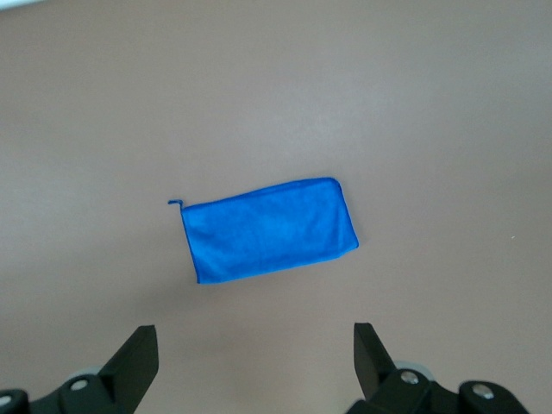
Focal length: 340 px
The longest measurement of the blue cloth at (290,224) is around 29 cm.
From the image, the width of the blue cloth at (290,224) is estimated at 15 cm.
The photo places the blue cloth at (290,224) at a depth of 60 cm.
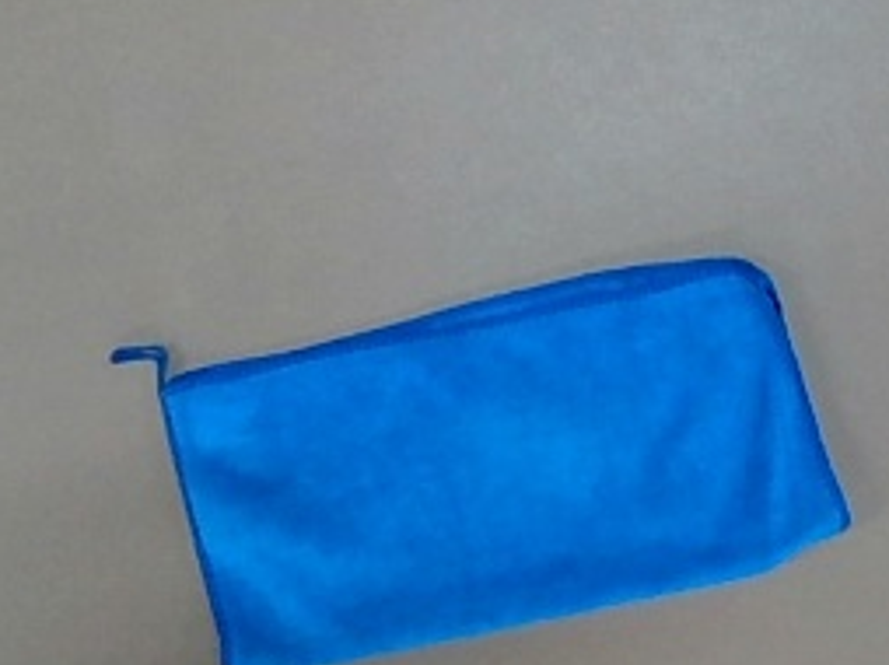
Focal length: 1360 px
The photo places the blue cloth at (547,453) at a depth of 63 cm.
